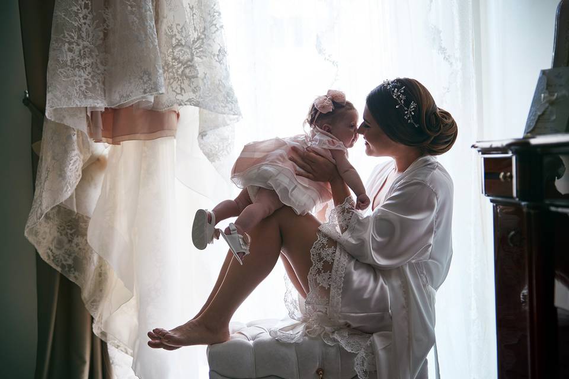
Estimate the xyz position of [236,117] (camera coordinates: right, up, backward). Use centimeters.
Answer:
(-17, 26, -165)

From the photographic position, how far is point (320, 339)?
1337mm

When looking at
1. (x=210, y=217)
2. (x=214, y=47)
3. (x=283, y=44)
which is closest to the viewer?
(x=210, y=217)

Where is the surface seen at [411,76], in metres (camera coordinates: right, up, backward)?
(0.55, 0.49, -2.00)

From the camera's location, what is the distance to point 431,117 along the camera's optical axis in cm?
149

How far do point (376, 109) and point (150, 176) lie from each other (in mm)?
843

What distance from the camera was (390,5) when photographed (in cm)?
199

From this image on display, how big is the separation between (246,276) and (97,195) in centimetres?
77

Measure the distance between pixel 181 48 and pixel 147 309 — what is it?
0.94 meters

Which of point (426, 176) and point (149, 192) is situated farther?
point (149, 192)

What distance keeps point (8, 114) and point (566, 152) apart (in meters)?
2.06

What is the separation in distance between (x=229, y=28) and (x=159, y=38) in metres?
0.39

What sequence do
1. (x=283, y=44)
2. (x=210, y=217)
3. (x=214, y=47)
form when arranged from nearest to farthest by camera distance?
1. (x=210, y=217)
2. (x=214, y=47)
3. (x=283, y=44)

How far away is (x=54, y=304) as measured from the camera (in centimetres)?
172

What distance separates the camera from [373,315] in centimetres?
136

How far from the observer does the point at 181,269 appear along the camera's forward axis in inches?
71.1

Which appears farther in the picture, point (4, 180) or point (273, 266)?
point (4, 180)

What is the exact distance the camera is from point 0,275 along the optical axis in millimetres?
1956

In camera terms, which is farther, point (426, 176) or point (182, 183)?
point (182, 183)

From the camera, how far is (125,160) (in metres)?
1.75

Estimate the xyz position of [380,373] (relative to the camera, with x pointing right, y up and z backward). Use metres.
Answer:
(0.27, -0.51, -1.28)

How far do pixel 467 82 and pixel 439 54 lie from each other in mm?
183

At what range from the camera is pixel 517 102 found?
2.09m
